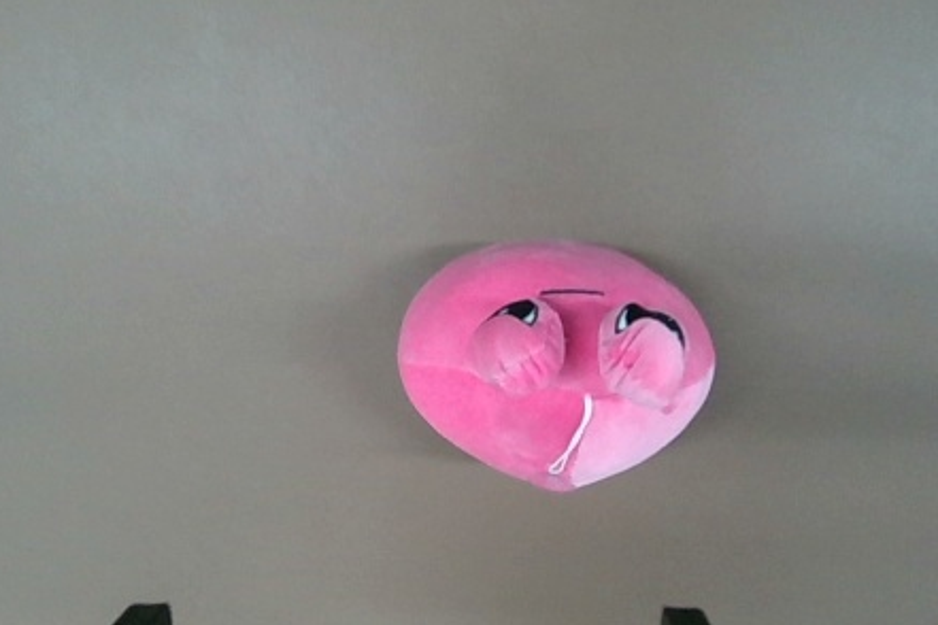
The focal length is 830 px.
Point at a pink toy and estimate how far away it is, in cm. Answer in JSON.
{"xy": [554, 358], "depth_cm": 40.7}
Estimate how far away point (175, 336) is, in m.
0.588
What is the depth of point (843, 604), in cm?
62.2
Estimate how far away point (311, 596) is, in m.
0.627
